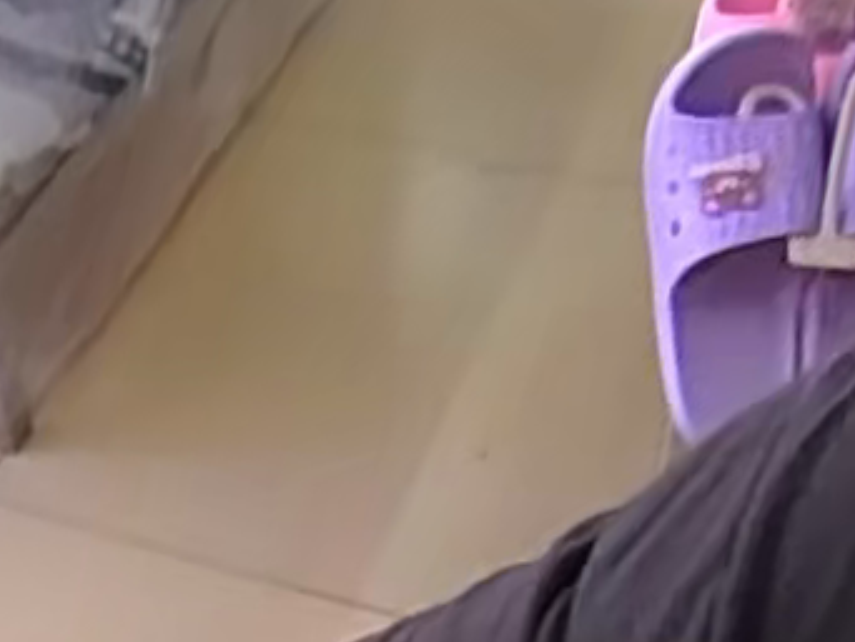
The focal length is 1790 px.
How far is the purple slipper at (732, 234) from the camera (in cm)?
98.2
